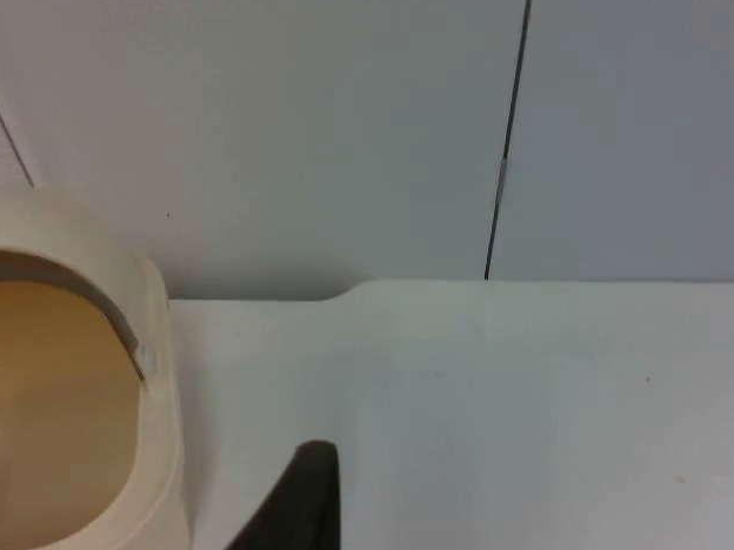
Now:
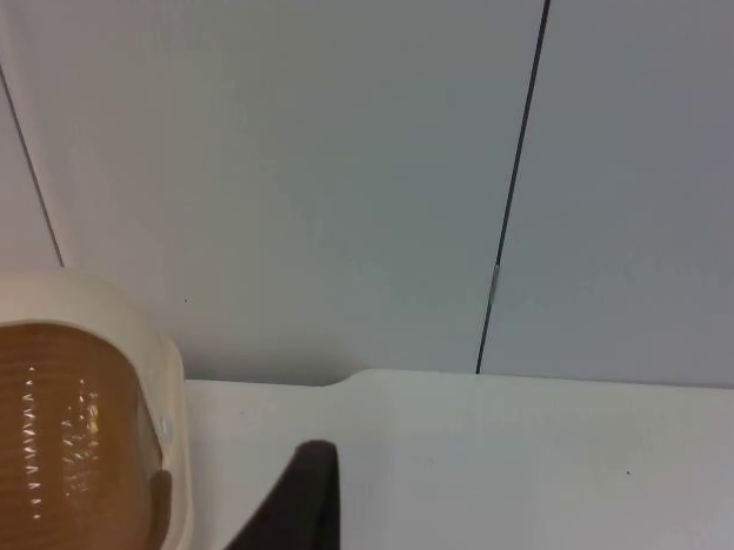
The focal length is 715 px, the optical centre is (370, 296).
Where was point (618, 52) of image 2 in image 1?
out of view
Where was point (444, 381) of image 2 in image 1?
[449, 289]
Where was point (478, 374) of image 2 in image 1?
[486, 280]
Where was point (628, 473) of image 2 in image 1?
[648, 376]
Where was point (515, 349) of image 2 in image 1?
[525, 252]
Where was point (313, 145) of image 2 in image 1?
[291, 29]
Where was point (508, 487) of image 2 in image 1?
[521, 397]
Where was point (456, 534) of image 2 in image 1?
[468, 448]
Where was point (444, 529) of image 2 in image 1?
[454, 444]
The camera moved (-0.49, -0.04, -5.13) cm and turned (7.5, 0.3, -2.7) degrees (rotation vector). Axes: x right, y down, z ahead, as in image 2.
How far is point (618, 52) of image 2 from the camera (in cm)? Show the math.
Same point in image 1: out of view, so can't triangulate
Estimated depth ≈ 50.5 cm
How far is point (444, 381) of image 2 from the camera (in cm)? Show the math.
Same point in image 1: (449, 289)
Lens distortion: small
With the camera's turn undone = (449, 289) rotated by (-7.5, -0.3, 2.7) degrees = (444, 387)
Parallax in y = 387 - 381 = 6 px, too small to triangulate
Estimated depth ≈ 76.6 cm
